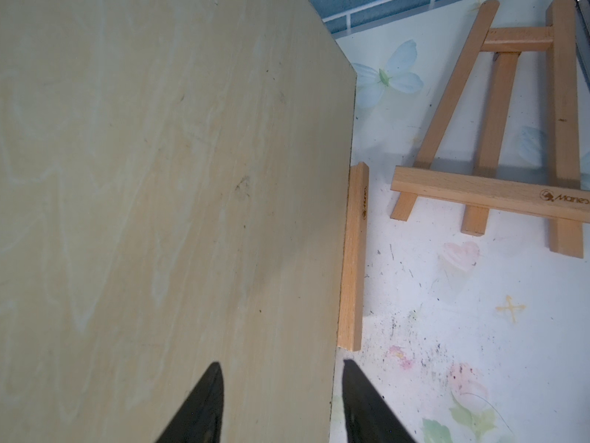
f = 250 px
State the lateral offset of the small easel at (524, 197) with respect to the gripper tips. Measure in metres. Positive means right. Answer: +0.242
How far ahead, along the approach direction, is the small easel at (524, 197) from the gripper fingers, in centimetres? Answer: 17.1
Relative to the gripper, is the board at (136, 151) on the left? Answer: yes
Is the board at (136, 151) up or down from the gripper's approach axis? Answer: up
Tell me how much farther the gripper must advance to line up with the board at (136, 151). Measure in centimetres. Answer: 6.5
